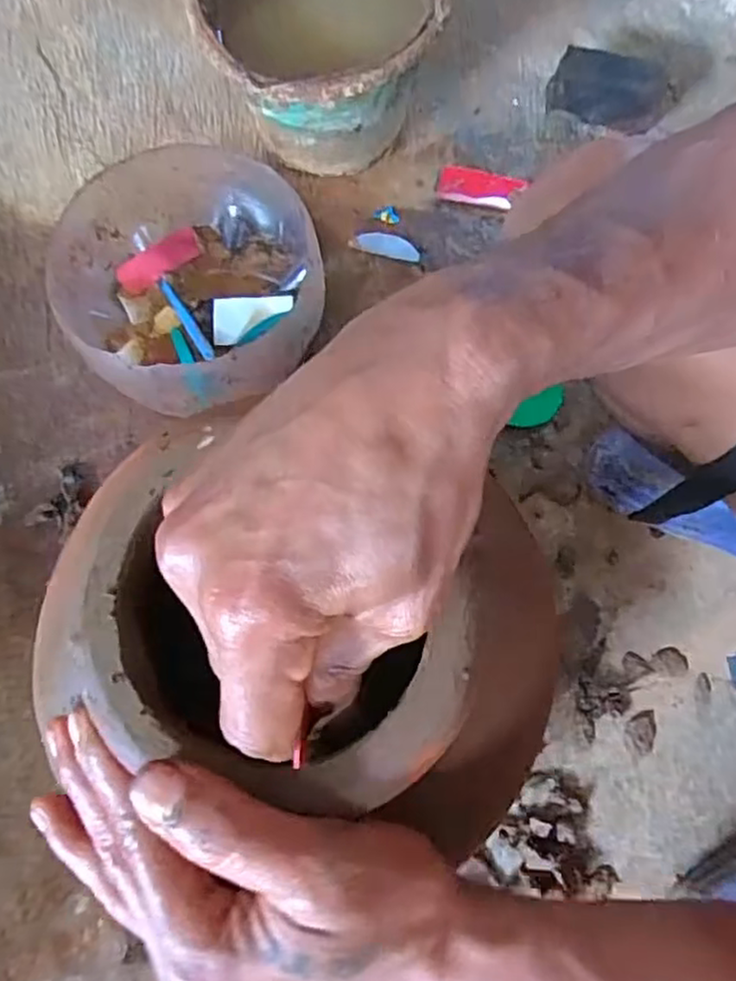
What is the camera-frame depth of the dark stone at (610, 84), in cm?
79.7
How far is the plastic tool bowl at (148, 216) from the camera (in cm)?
67.6
